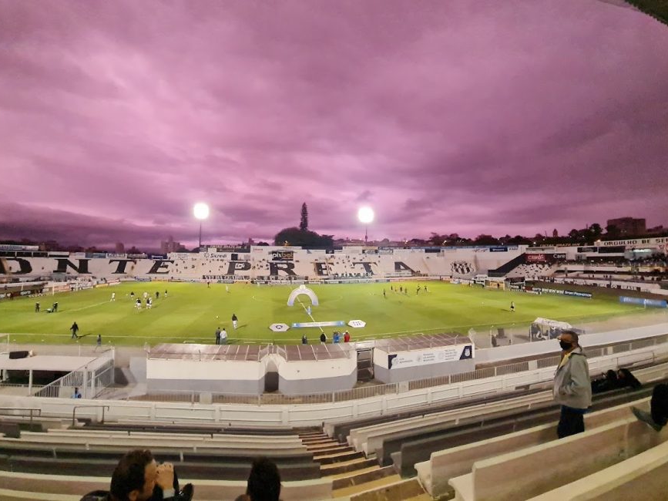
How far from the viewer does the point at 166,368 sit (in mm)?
13313

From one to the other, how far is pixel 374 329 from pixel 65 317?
27137 millimetres

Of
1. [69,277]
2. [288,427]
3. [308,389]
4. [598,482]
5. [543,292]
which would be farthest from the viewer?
[69,277]

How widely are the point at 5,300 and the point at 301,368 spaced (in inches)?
1736

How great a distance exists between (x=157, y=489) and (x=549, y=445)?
11.7 feet

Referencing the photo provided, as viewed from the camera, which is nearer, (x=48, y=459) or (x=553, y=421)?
(x=48, y=459)

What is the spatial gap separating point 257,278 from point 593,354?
5678 cm

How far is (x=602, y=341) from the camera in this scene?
1925cm

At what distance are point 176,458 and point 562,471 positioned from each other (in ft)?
15.5

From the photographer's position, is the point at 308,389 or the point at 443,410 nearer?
the point at 443,410

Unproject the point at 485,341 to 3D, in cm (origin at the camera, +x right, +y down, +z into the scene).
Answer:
(955, 579, 2122)

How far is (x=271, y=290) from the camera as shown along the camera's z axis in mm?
48812

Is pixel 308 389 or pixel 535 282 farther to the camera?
pixel 535 282

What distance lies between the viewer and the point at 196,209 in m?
52.5

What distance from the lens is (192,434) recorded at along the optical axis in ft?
23.3

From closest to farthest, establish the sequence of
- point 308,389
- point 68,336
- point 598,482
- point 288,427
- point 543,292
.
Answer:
point 598,482, point 288,427, point 308,389, point 68,336, point 543,292

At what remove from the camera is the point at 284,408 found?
9.34 m

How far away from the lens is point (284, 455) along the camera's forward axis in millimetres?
4948

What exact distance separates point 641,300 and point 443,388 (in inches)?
1600

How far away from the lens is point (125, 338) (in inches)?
811

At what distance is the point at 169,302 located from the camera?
35812 mm

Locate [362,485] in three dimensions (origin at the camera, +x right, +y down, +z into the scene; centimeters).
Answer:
(33, 286, 393)

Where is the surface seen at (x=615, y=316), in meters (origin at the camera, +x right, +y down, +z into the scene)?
(19.98, 4.75, 24.54)
